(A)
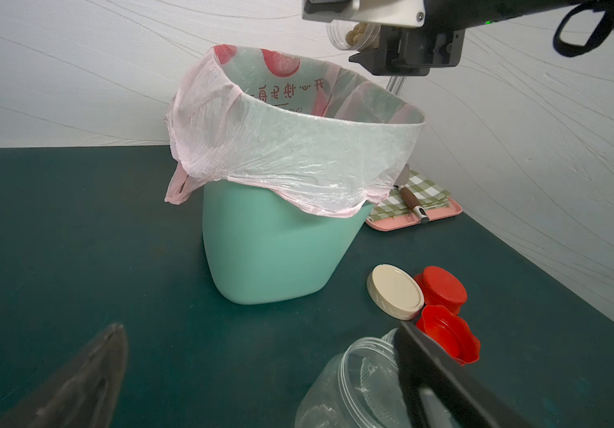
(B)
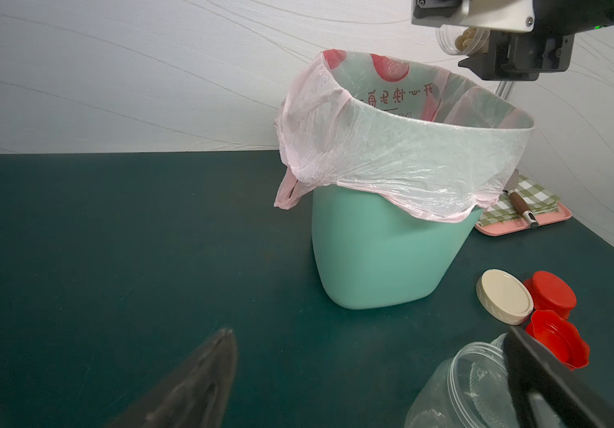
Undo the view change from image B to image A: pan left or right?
left
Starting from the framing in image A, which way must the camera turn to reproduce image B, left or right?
left
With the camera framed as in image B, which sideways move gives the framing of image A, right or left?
right
